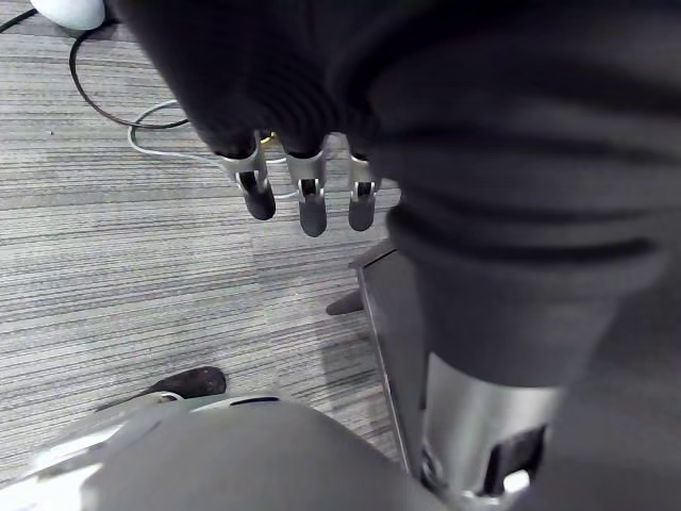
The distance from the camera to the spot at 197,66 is 70 mm.
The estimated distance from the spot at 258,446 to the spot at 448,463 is 59 mm.
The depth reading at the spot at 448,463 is 77 mm.
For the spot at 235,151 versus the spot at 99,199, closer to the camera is the spot at 235,151.
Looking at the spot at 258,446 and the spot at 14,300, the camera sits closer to the spot at 258,446.
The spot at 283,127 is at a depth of 90 mm.
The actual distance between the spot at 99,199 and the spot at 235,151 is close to 536 mm.
